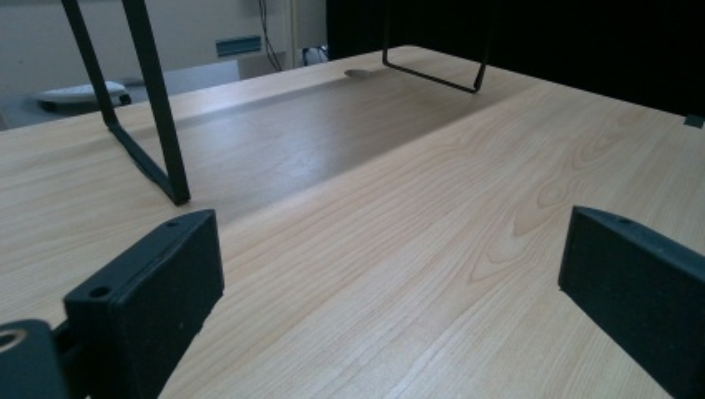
closer to camera (the spot at (286,182) vs the shelf leg at (158,107)): shelf leg at (158,107)
